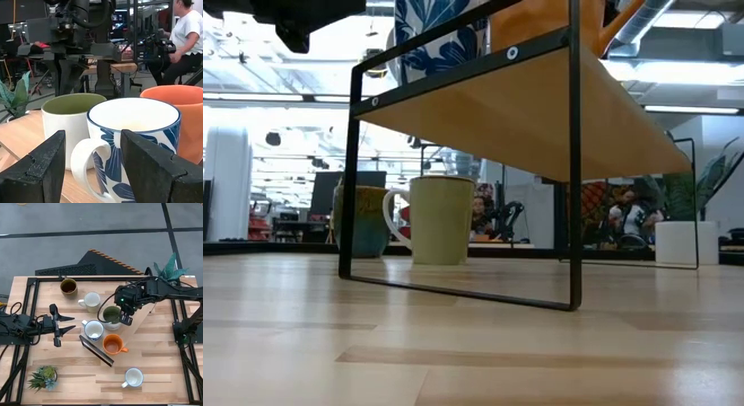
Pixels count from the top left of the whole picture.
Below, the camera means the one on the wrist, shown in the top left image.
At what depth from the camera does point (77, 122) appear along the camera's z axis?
0.221 meters

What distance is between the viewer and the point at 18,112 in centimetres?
62.9

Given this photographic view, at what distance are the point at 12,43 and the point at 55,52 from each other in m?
4.667

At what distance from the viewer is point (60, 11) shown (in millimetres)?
287

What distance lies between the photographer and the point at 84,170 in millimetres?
145

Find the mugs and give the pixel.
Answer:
(156, 138)

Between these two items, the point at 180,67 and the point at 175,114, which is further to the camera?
the point at 180,67

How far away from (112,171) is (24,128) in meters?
0.308

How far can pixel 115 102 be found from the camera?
0.208m

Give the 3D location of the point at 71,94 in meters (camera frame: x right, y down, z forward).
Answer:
(-0.047, -0.010, 0.296)

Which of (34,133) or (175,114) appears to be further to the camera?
(34,133)

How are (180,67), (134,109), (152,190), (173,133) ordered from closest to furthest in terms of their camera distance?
(152,190)
(173,133)
(134,109)
(180,67)

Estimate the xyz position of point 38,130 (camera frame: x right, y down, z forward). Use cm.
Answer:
(-13.6, 6.2, 40.2)

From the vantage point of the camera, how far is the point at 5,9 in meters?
4.581

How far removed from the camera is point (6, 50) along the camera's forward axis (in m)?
4.337

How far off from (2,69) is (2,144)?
201.74 inches

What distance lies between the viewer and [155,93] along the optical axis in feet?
0.955
